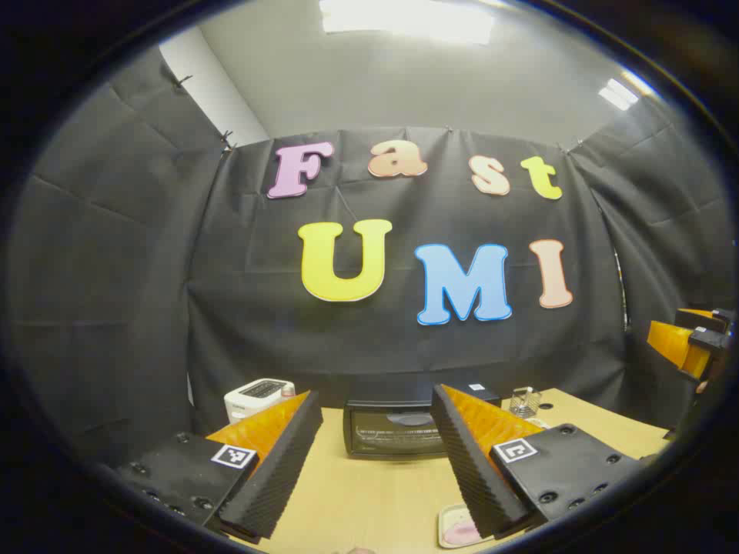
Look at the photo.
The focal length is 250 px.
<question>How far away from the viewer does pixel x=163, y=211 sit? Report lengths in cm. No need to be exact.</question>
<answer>71 cm</answer>
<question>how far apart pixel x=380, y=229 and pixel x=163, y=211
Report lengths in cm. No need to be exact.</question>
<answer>91 cm</answer>
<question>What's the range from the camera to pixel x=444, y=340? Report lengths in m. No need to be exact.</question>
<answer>0.79 m</answer>
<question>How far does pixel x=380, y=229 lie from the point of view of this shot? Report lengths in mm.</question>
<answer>896 mm</answer>
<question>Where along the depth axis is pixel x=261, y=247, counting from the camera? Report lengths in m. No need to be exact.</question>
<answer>0.93 m</answer>
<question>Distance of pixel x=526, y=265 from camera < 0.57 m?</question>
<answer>nope</answer>
